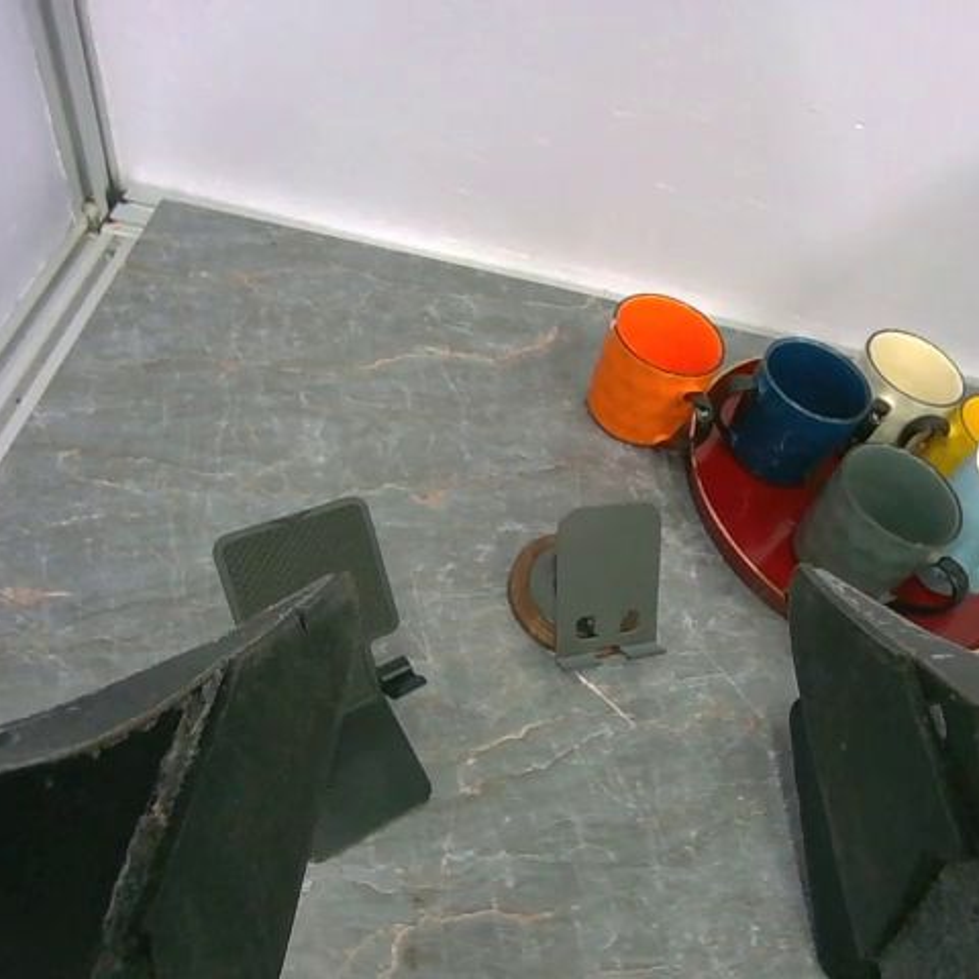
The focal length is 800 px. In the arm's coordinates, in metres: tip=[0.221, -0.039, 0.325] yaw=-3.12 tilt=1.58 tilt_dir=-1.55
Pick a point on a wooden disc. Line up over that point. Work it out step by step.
Wooden disc: pixel (533, 621)
Where the gripper would land: (401, 942)
Error right in the picture ≈ 0.057 m
Error up in the picture ≈ 0.182 m
Picture right, in the arm's axes = (cos(yaw), sin(yaw)) = (cos(-3.12), sin(-3.12)) = (-1.000, -0.022)
Picture up, in the arm's axes = (-sin(yaw), cos(yaw)) = (0.022, -1.000)
Move = error right * picture right + error up * picture up = 0.057 * (-1.000, -0.022) + 0.182 * (0.022, -1.000) = (-0.053, -0.183) m
Goal = tip + move = (0.221, -0.039) + (-0.053, -0.183) = (0.168, -0.222) m
Length of the move = sqrt((-0.053)^2 + (-0.183)^2) = 0.191 m
Lined up already (within 0.02 m)? 0.191 >= 0.02, so no
